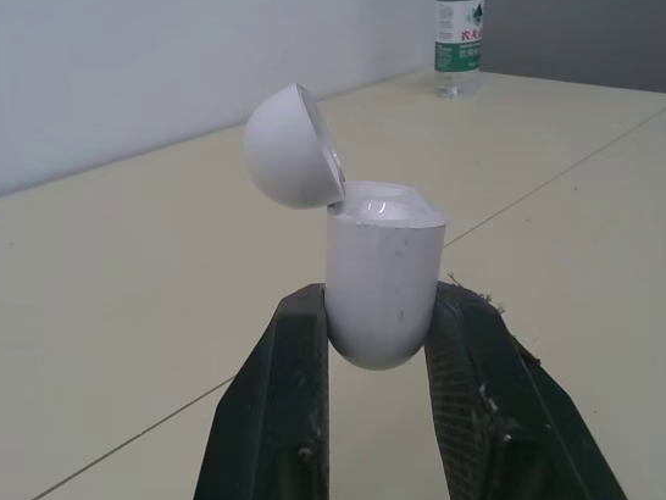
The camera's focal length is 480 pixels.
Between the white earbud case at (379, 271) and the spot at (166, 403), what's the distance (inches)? 7.9
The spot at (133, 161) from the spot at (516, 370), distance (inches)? 22.9
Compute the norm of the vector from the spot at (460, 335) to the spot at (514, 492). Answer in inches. 0.9
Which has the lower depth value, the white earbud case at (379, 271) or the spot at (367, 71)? white earbud case at (379, 271)
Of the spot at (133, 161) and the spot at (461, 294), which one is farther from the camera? spot at (133, 161)
